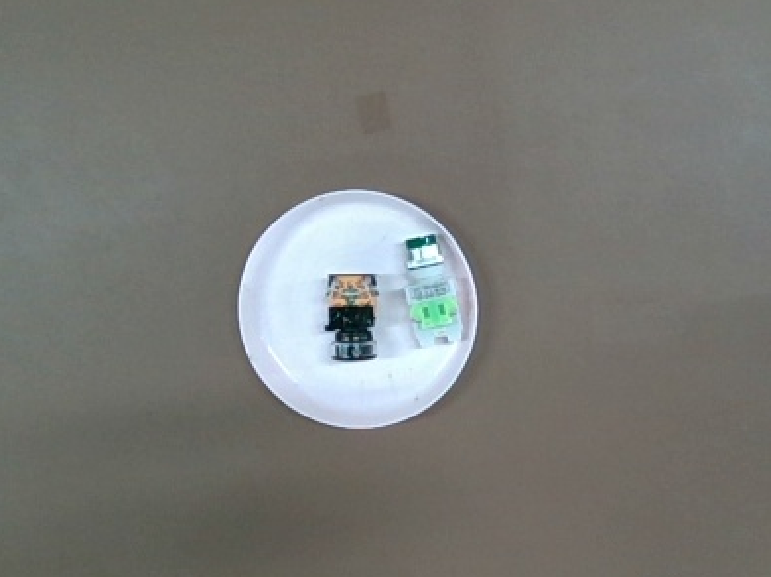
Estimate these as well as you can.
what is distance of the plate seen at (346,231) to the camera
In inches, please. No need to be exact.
24
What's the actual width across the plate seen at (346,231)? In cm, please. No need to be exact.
18
